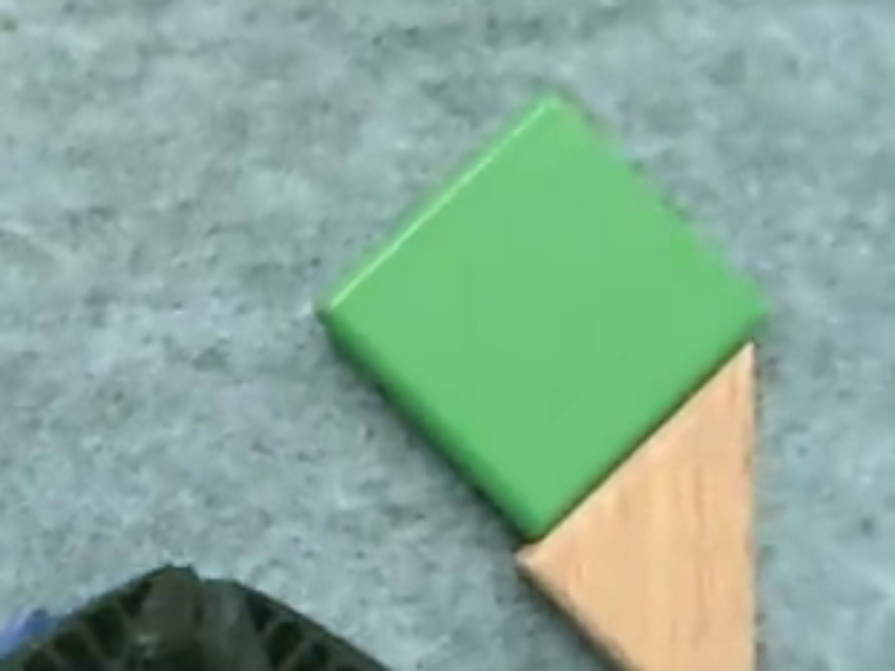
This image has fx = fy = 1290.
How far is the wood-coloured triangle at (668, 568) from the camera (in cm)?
13.5
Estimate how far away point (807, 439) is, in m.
0.147
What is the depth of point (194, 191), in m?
0.149
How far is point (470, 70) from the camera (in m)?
0.150
